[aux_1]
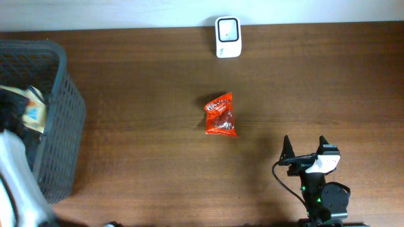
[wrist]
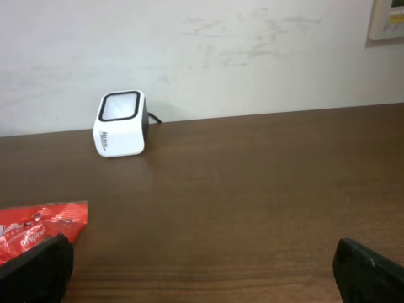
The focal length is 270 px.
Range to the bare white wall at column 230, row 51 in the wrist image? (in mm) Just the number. 569
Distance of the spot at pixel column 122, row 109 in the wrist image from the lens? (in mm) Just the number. 521
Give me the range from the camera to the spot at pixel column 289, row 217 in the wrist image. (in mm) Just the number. 337
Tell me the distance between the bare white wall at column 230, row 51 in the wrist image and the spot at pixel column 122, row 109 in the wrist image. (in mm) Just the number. 252
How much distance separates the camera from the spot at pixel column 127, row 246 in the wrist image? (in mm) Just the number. 321
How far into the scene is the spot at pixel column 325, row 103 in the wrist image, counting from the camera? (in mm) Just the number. 633
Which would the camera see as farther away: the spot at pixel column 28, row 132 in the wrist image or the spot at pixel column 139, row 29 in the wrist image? spot at pixel column 28, row 132 in the wrist image
